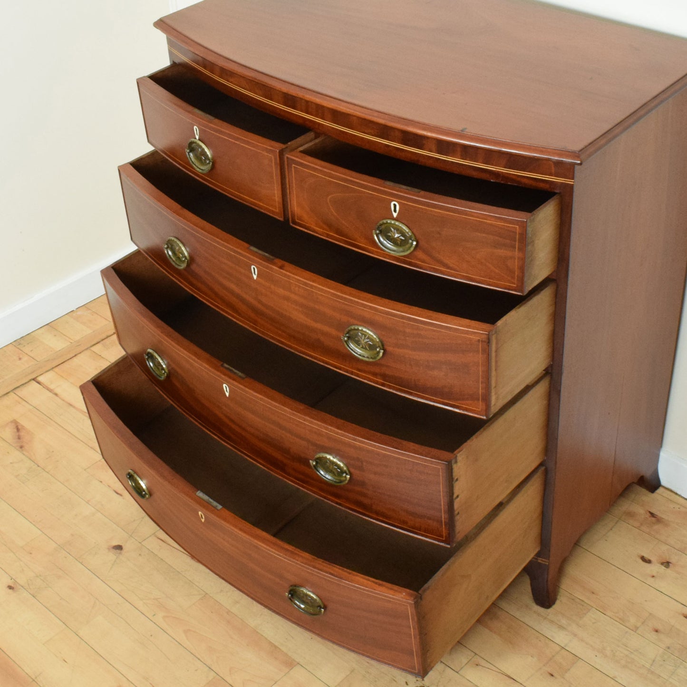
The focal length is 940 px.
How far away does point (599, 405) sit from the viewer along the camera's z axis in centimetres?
128

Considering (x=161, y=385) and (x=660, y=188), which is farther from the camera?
(x=161, y=385)

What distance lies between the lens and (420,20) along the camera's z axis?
1.28 meters

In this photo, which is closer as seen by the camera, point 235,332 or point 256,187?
point 256,187

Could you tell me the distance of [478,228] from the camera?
975 mm

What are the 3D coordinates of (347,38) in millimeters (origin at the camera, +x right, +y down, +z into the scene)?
(6, -399, 1235)

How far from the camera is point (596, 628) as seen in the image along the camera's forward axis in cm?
138

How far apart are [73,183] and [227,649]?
109cm

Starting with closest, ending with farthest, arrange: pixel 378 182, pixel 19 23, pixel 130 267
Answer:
pixel 378 182
pixel 130 267
pixel 19 23

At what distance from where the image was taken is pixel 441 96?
3.51 ft

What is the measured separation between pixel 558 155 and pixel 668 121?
0.77 feet

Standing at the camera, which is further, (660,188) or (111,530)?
(111,530)

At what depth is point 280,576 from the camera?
48.1 inches

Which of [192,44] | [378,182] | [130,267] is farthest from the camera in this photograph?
[130,267]

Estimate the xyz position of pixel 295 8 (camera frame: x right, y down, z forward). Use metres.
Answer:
(-0.07, -0.48, 1.34)

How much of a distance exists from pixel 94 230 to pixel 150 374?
0.78 m

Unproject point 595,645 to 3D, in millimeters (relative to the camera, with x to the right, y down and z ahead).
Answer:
(363, 436, 1361)

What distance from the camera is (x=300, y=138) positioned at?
44.6 inches

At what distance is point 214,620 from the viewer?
1.44 meters

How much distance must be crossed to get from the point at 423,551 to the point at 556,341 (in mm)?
372

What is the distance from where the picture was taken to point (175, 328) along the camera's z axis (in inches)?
58.9

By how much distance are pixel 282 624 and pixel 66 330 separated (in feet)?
3.08

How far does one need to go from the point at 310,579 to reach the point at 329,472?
0.14m
